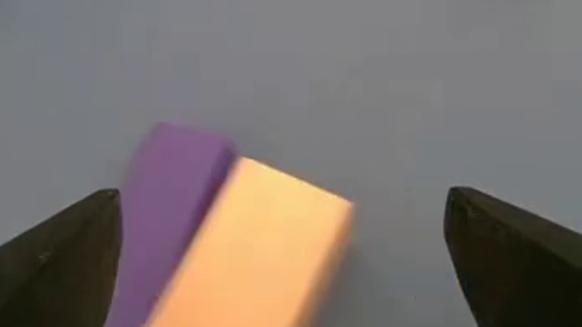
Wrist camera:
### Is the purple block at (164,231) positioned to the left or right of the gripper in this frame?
Left

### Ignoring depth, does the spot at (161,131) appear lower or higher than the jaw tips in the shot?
Higher

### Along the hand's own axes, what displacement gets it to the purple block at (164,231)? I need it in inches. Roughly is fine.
Left 1 in; down 1 in; forward 1 in

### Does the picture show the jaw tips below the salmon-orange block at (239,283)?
No

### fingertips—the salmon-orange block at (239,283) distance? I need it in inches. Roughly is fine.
1 in

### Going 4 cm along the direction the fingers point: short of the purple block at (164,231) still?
No

